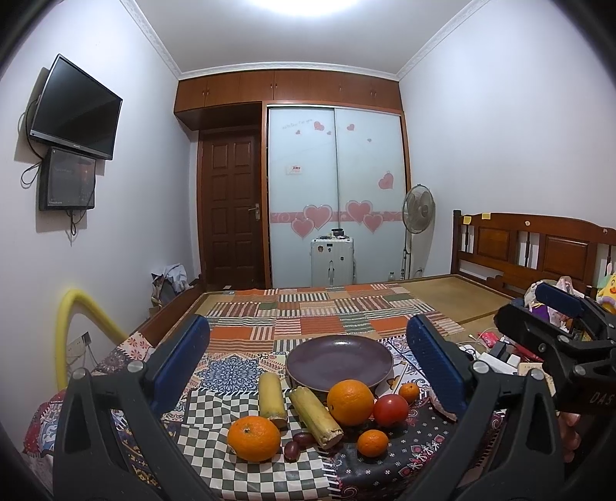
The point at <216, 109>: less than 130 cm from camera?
No
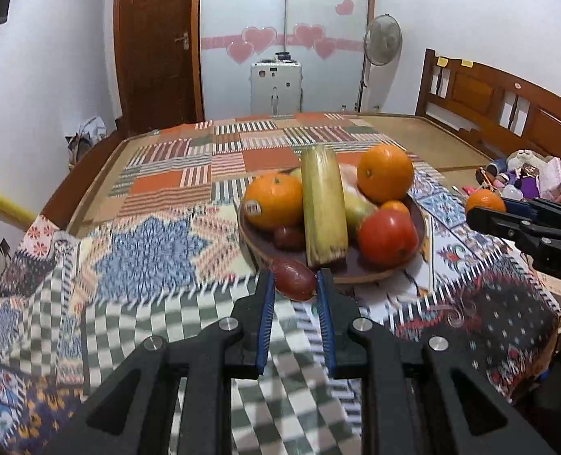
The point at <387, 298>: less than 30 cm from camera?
Yes
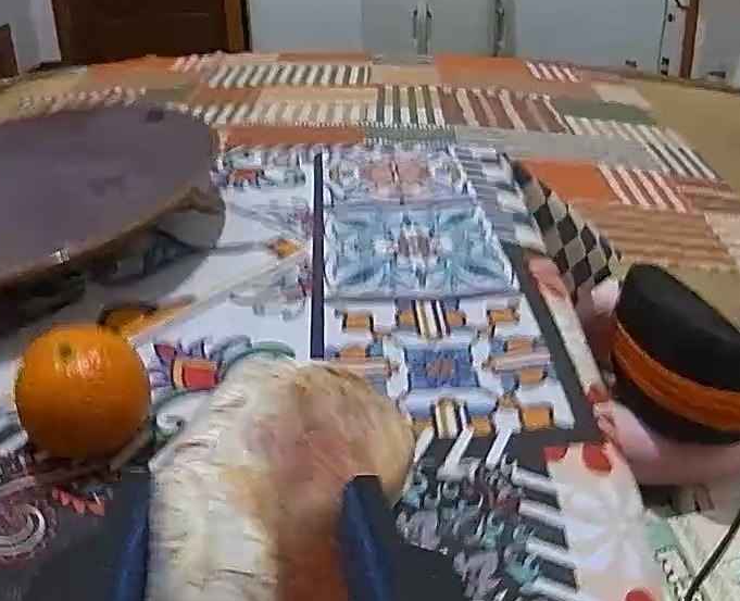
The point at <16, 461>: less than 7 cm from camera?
No
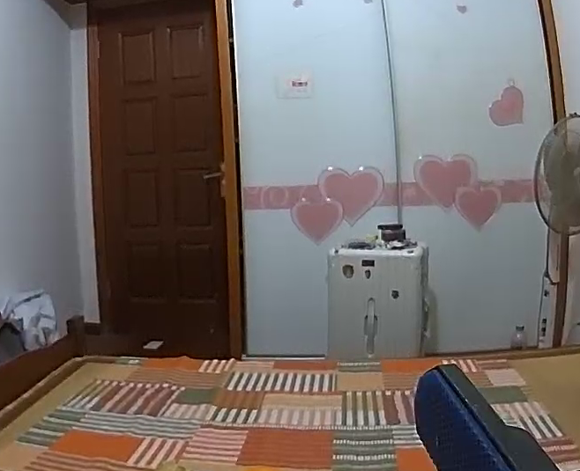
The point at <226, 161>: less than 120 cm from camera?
No
